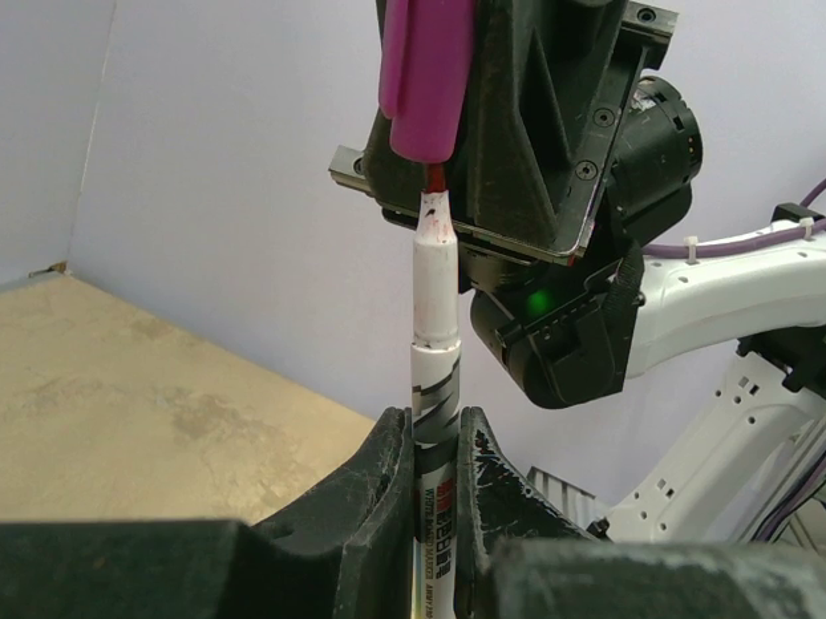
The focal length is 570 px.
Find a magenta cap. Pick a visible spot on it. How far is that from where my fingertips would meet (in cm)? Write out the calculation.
Where the fingertips would meet: pixel (441, 417), depth ≈ 14.8 cm
Magenta cap: pixel (428, 25), depth ≈ 8.4 cm
Ahead = object depth - fingertip depth = 8.4 - 14.8 = -6.4 cm
Right of the fingertips ≈ 0.1 cm
Down from the fingertips ≈ -6.8 cm
Total distance = sqrt(ahead^2 + right^2 + down^2) = sqrt((-6.4)^2 + 0.1^2 + (-6.8)^2) = 9.3 cm
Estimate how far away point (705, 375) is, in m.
0.742
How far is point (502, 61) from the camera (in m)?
0.099
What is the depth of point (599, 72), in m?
0.160
